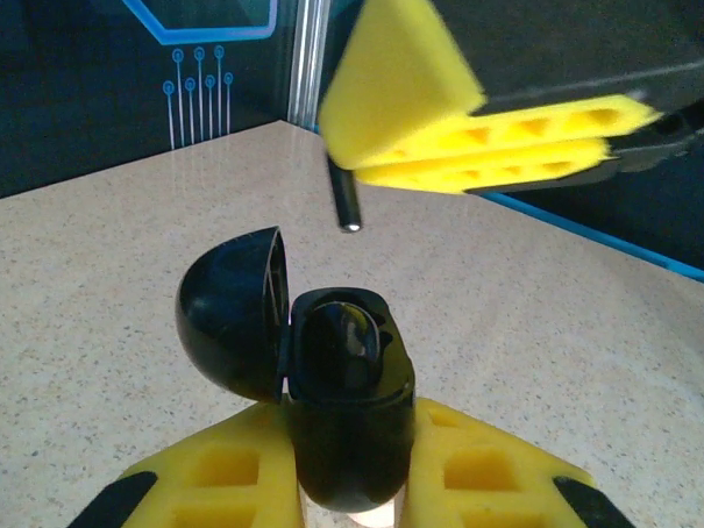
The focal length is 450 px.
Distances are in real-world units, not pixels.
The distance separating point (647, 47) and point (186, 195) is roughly 531 millimetres.
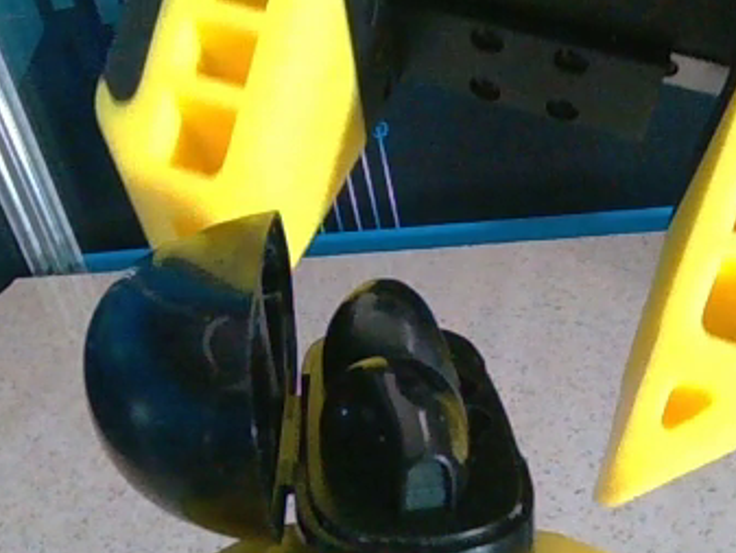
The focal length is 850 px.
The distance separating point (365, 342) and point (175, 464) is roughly 20 millimetres.
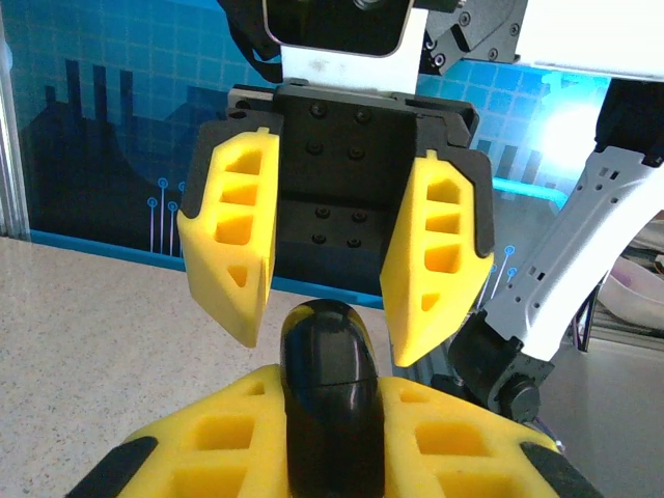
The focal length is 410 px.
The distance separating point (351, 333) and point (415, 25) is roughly 103 millimetres.
